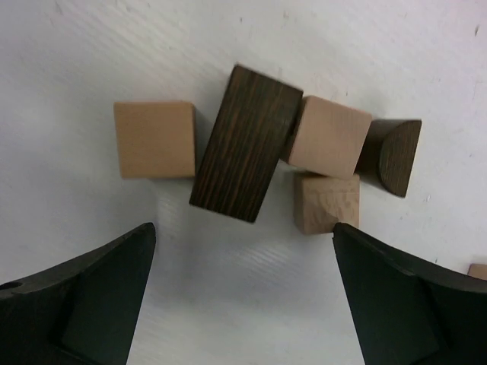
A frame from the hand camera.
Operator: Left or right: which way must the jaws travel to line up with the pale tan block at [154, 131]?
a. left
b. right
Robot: a
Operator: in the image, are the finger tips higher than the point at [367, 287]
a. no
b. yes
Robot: b
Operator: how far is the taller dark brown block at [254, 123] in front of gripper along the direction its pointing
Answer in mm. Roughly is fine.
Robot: 12 millimeters
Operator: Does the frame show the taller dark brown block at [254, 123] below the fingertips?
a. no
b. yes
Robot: a
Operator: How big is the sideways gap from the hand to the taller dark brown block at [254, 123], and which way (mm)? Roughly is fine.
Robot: Right: 3 millimeters
